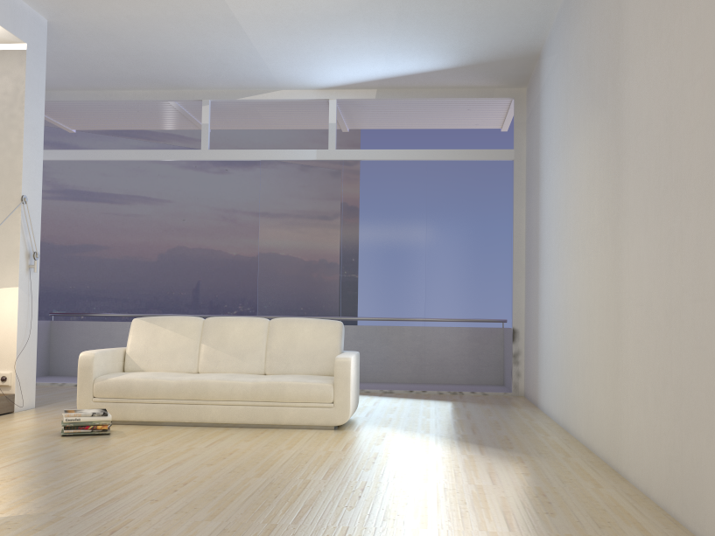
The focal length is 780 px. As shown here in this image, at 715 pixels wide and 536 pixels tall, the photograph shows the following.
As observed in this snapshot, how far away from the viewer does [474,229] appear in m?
9.06

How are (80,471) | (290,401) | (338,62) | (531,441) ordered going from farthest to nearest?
(338,62) > (290,401) > (531,441) > (80,471)

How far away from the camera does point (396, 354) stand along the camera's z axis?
9041 mm

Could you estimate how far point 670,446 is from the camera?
3.40 metres

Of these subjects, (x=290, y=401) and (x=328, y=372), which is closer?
(x=290, y=401)

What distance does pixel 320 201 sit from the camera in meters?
9.25

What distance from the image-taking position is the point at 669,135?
352 centimetres

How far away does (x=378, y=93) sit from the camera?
30.3 ft

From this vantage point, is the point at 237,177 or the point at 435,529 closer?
the point at 435,529

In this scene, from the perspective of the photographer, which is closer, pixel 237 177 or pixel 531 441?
pixel 531 441

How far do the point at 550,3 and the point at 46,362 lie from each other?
782 centimetres

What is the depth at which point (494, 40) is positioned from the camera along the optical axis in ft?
24.9

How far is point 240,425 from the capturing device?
6.00 meters

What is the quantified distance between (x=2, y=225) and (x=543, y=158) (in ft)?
16.5

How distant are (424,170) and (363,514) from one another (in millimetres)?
6271

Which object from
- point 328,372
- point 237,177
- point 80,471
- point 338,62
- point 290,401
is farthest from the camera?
point 237,177

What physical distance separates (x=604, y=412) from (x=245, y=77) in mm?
5880

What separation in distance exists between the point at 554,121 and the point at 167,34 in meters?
3.78

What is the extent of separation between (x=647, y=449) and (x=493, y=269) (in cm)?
531

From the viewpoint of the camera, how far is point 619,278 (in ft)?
14.5

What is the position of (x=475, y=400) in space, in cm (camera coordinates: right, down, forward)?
(126, 142, 824)

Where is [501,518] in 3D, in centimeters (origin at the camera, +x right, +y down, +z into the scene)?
(62, 108, 331)

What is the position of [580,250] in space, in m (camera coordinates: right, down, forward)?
(1.61, -0.13, 5.58)
